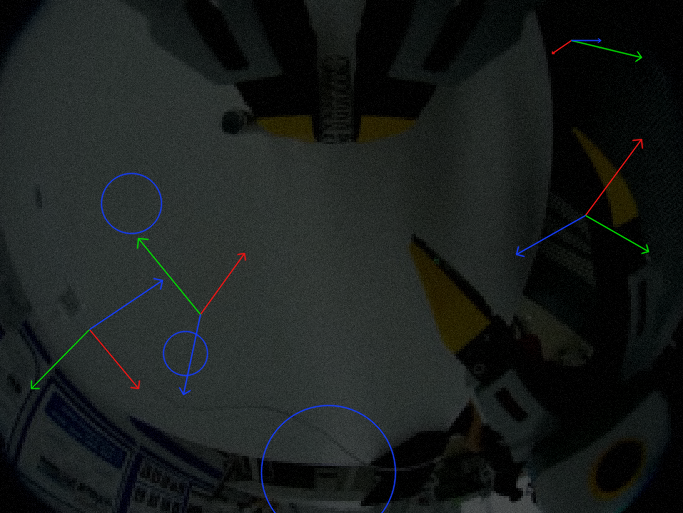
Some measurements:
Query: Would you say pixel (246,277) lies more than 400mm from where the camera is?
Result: no
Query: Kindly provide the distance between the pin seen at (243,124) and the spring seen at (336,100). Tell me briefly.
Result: Around 51mm, point to point.
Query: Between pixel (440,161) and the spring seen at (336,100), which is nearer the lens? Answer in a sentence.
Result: The spring seen at (336,100) is the nearer one.
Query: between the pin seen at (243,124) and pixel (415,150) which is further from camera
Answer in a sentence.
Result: Pixel (415,150), it's more distant.
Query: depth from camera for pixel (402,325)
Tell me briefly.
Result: Estimated at 204mm.
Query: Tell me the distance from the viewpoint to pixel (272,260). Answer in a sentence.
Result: The camera is 175mm from pixel (272,260).
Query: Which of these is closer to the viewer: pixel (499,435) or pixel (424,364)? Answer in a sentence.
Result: It looks like pixel (499,435) is nearer.
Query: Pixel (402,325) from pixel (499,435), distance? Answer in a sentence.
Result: My estimate is 131mm.
